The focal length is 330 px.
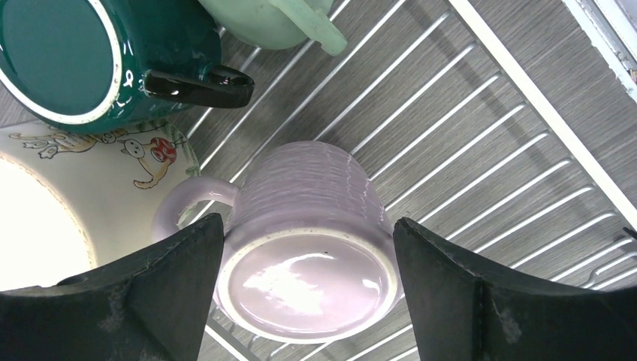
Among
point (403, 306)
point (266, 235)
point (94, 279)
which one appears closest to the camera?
point (94, 279)

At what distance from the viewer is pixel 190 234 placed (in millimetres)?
115

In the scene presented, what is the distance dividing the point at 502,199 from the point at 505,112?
7.0cm

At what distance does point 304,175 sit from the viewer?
0.162 m

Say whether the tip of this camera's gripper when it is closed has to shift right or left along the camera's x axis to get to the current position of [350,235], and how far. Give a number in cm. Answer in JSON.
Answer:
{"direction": "right", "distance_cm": 1.8}

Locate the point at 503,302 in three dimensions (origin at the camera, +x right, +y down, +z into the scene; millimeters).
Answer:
(38, 24, 65)

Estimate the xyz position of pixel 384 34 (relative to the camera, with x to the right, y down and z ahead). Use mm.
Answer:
(51, -108, 232)

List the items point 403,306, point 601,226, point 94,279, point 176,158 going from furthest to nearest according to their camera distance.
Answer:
point 403,306 > point 601,226 > point 176,158 > point 94,279

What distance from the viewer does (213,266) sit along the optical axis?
0.437 ft

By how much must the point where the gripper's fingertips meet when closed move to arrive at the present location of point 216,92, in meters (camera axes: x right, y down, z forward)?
(-0.049, -0.067, 0.022)

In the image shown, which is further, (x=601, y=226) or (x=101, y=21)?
(x=601, y=226)

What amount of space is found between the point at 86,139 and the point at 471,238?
28.7cm

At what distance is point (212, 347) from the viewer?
0.382m

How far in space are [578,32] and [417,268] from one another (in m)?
0.211

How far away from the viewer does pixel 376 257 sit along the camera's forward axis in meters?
0.137

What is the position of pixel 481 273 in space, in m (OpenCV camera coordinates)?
(0.042, 0.022, 0.082)

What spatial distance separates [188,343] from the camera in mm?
108

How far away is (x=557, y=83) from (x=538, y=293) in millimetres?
227

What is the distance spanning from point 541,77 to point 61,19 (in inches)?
11.08

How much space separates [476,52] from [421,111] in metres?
0.054

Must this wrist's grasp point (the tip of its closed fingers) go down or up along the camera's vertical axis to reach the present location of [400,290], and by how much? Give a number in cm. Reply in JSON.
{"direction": "down", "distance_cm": 3.0}

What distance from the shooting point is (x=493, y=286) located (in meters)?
0.070

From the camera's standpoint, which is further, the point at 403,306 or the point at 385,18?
the point at 403,306

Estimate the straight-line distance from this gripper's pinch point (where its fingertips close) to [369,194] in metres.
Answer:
0.037

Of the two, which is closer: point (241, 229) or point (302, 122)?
point (241, 229)

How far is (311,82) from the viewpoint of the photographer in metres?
0.254

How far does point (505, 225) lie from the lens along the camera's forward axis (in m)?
0.269
